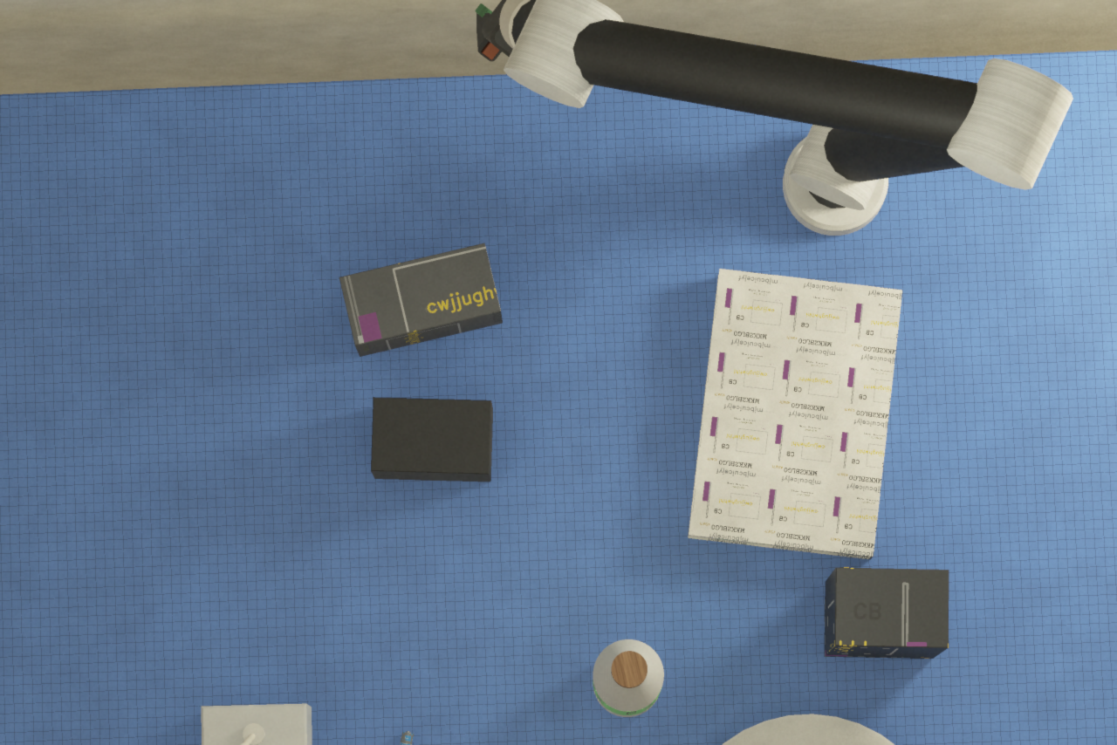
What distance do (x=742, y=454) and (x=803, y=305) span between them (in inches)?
5.61

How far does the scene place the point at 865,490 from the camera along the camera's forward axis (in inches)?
144.60

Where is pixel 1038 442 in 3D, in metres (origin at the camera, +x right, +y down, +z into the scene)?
(0.423, 0.062, 3.711)

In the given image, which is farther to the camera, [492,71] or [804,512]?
[492,71]

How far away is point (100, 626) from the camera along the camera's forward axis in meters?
3.70

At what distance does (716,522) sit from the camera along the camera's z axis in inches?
144.50

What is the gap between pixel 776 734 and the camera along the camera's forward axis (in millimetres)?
3664

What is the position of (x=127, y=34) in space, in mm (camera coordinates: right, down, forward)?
(-397, -312, 3880)

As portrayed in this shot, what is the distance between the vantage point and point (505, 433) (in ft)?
12.19

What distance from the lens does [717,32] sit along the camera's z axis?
397.7 cm

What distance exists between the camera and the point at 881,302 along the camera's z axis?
3.69m

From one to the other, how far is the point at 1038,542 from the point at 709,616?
11.72 inches

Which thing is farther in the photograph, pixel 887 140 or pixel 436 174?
pixel 436 174

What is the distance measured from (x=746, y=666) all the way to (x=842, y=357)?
284mm

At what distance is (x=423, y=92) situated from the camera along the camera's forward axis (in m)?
3.75

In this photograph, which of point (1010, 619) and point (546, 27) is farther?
point (1010, 619)

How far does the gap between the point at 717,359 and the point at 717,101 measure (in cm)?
45.7
